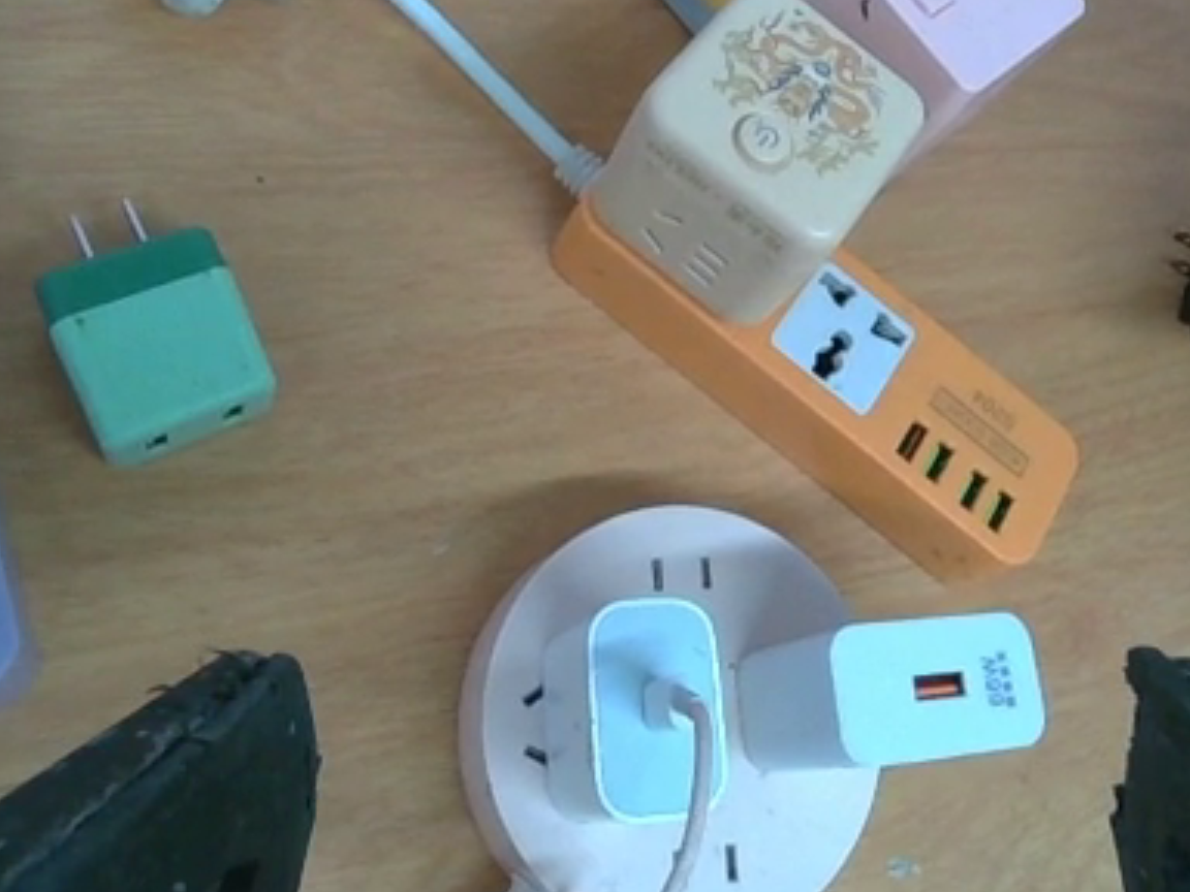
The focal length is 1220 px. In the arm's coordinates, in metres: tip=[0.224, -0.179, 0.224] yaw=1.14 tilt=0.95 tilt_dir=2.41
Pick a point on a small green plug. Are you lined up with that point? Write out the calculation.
Small green plug: pixel (150, 326)
Going straight down, the gripper lands at: (358, 809)
Gap right in the image ≈ -0.063 m
Gap up in the image ≈ 0.100 m
Image right, in the arm's axes = (cos(yaw), sin(yaw)) = (cos(1.14), sin(1.14)) = (0.418, 0.909)
Image up, in the arm's axes = (-sin(yaw), cos(yaw)) = (-0.909, 0.418)
Move = gap right × image right + gap up × image up = -0.063 × (0.418, 0.909) + 0.100 × (-0.909, 0.418) = (-0.117, -0.015) m
Goal = tip + move = (0.224, -0.179) + (-0.117, -0.015) = (0.107, -0.194) m
Distance to move = √((-0.117)² + (-0.015)²) = 0.118 m
Lined up (within 0.02 m)? 0.118 ≥ 0.02, so no
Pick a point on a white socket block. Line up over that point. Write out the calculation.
White socket block: pixel (763, 140)
Going straight down, the gripper lands at: (358, 809)
Gap right in the image ≈ 0.060 m
Gap up in the image ≈ 0.139 m
Image right, in the arm's axes = (cos(yaw), sin(yaw)) = (cos(1.14), sin(1.14)) = (0.418, 0.909)
Image up, in the arm's axes = (-sin(yaw), cos(yaw)) = (-0.909, 0.418)
Move = gap right × image right + gap up × image up = 0.060 × (0.418, 0.909) + 0.139 × (-0.909, 0.418) = (-0.101, 0.113) m
Goal = tip + move = (0.224, -0.179) + (-0.101, 0.113) = (0.123, -0.066) m
Distance to move = √((-0.101)² + 0.113²) = 0.152 m
Lined up to begin with (within 0.02 m)? 0.152 ≥ 0.02, so no
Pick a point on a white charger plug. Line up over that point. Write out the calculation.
White charger plug: pixel (894, 692)
Going straight down, the gripper lands at: (358, 809)
Gap right in the image ≈ 0.096 m
Gap up in the image ≈ 0.022 m
Image right, in the arm's axes = (cos(yaw), sin(yaw)) = (cos(1.14), sin(1.14)) = (0.418, 0.909)
Image up, in the arm's axes = (-sin(yaw), cos(yaw)) = (-0.909, 0.418)
Move = gap right × image right + gap up × image up = 0.096 × (0.418, 0.909) + 0.022 × (-0.909, 0.418) = (0.020, 0.096) m
Goal = tip + move = (0.224, -0.179) + (0.020, 0.096) = (0.244, -0.083) m
Distance to move = √(0.020² + 0.096²) = 0.098 m
Lined up to begin with (within 0.02 m)? 0.098 ≥ 0.02, so no
